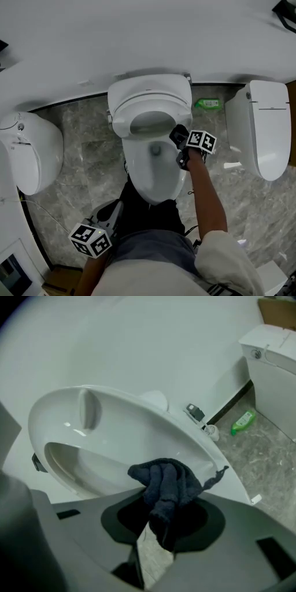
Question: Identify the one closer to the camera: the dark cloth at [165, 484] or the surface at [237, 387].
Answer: The dark cloth at [165, 484].

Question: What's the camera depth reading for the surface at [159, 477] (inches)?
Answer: 3.8 inches.

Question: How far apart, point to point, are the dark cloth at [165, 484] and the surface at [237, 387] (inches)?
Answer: 32.4 inches.

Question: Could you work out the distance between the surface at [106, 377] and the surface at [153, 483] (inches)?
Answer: 16.7 inches.

